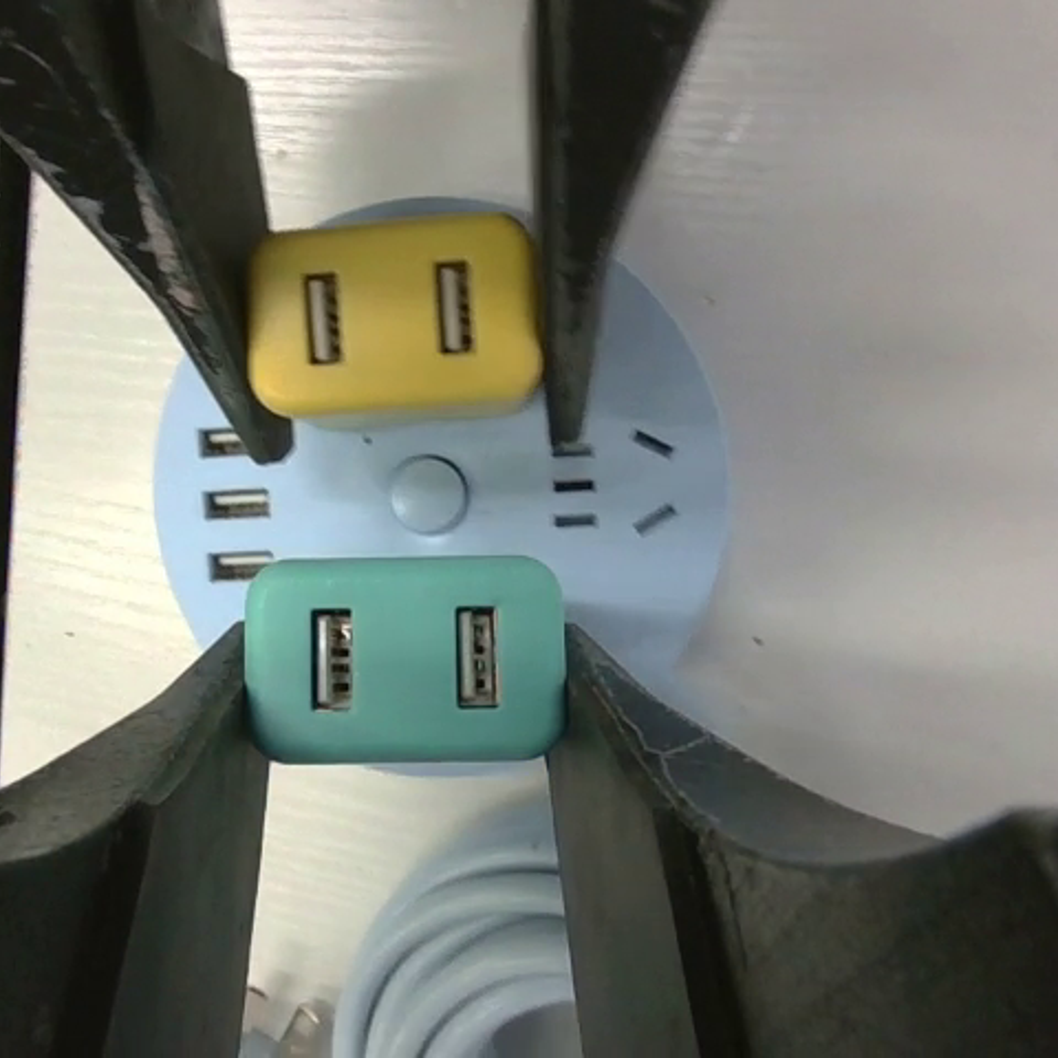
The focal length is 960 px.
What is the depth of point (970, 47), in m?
0.177
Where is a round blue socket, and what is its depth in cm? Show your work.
Pixel: (459, 486)
Edge pixels: (163, 430), (729, 486)
Size in the image = √((729 - 163)² + (486 - 430)²) = 569 px
Actual size ≈ 10.8 cm
Distance from the camera = focal length × actual size / size in the image = 960 × 10.8 / 569 = 18.2 cm
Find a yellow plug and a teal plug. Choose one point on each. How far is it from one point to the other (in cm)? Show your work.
Yellow plug: at (393, 331), depth ≈ 12.9 cm
Teal plug: at (400, 649), depth ≈ 11.8 cm
Difference in the image plane ≈ 4.2 cm
Depth difference = 12.9 - 11.8 = 1.1 cm
Straight-line distance = √(difference in the image plane² + depth difference²) = √(4.2² + 1.1²) = 4.3 cm
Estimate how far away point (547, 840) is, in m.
0.196
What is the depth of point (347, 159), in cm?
20.2
